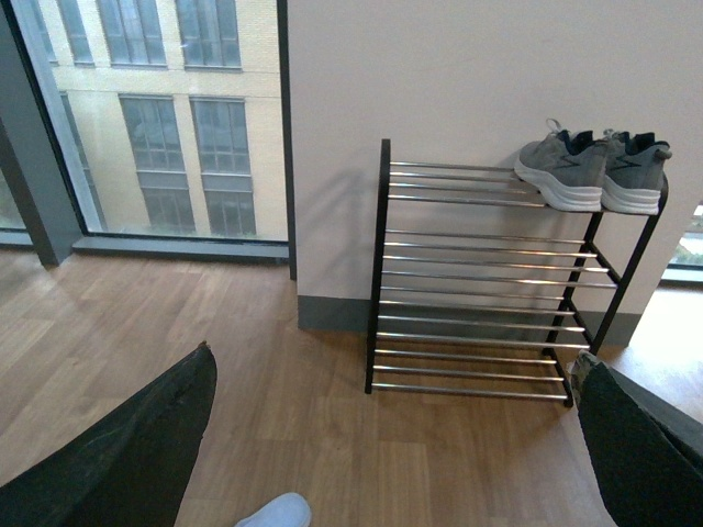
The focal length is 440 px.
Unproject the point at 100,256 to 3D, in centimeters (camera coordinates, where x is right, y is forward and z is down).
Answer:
(-88.7, 154.5, -4.7)

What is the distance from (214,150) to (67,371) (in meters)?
0.815

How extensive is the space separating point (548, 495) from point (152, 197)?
1497mm

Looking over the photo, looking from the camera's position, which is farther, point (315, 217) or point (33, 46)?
point (33, 46)

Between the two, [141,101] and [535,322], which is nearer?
[535,322]

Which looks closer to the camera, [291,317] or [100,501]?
[100,501]

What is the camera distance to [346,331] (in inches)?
45.25

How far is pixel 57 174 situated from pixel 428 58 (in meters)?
1.340

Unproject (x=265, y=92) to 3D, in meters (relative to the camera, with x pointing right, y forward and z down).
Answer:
(-0.268, 1.375, -0.557)

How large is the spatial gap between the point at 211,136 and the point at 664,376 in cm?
145.7

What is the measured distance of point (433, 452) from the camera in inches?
32.97

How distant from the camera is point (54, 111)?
142.1 centimetres

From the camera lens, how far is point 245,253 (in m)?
1.527

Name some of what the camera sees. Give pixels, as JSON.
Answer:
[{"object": "pale-blue slipper", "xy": [276, 513]}]

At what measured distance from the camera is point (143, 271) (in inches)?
57.19

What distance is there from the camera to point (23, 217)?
1436 millimetres

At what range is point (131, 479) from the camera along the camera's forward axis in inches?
2.75

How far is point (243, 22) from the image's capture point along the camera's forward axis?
49.78 inches
